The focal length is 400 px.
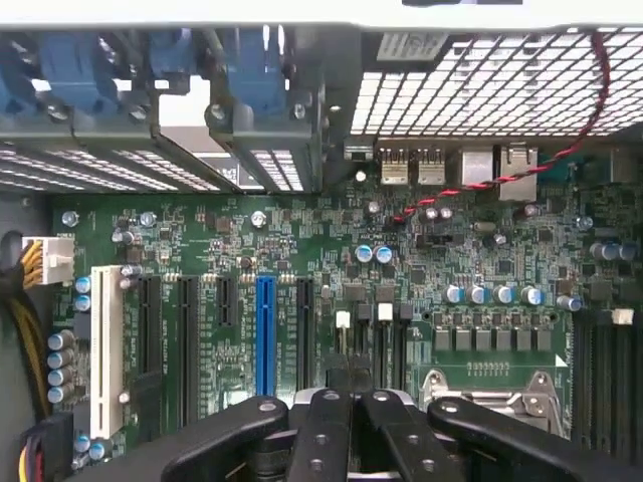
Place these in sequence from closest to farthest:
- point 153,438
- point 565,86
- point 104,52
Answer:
point 104,52 < point 565,86 < point 153,438

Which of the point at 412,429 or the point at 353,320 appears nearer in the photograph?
the point at 412,429

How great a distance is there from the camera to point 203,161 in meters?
0.135

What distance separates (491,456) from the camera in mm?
91

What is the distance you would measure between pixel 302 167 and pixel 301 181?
0.031 metres

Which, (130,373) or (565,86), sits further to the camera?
(130,373)

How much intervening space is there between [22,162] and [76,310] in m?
0.104

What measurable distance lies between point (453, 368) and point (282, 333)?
9.2cm

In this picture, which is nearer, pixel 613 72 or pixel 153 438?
pixel 613 72

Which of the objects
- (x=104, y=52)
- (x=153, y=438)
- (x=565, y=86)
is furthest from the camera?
(x=153, y=438)

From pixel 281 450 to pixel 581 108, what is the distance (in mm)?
143

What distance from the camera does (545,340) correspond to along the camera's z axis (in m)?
0.200

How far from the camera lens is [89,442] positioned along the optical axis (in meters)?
0.203

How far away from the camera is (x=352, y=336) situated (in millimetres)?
206

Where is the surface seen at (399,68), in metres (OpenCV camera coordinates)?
(0.016, -0.036, 0.079)

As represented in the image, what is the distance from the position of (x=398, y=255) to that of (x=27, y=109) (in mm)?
164

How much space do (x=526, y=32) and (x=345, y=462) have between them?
80 millimetres

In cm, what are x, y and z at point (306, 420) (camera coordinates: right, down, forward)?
(-0.3, 4.2, 9.4)

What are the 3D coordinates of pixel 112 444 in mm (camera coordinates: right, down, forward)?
(-112, 106, 209)

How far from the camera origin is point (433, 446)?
8.1cm

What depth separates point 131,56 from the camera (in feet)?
0.283

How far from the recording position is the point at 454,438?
9.5cm

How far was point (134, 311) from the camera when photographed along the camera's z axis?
210 mm
